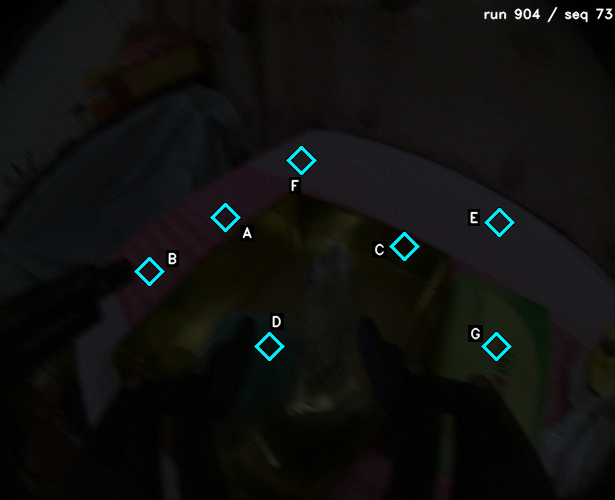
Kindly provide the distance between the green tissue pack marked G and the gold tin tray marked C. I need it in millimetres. approximately 119 mm
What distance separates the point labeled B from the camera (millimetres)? approximately 248 mm
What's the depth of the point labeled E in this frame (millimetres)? approximately 255 mm
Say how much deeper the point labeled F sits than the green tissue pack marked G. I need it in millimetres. approximately 291 mm
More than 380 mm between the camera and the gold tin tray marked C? no
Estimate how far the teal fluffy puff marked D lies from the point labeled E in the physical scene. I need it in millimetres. approximately 341 mm
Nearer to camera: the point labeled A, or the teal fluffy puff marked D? the teal fluffy puff marked D
